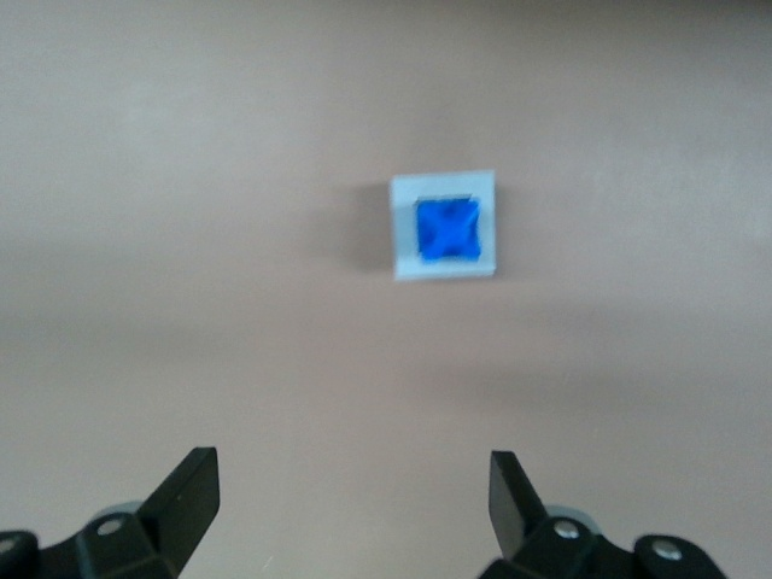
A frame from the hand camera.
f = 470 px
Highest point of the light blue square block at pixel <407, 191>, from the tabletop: 3.1 in
